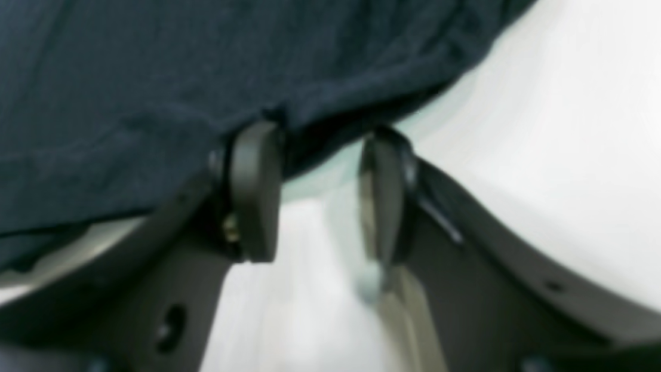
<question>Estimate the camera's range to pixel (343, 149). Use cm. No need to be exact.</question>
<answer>13 cm</answer>
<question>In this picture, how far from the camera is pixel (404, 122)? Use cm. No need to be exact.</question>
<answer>12 cm</answer>
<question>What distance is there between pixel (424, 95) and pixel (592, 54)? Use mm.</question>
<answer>57 mm</answer>
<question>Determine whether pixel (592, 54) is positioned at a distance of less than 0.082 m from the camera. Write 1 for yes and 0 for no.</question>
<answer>0</answer>
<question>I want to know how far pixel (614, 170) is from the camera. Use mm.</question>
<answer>106 mm</answer>
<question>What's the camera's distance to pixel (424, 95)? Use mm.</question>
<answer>121 mm</answer>
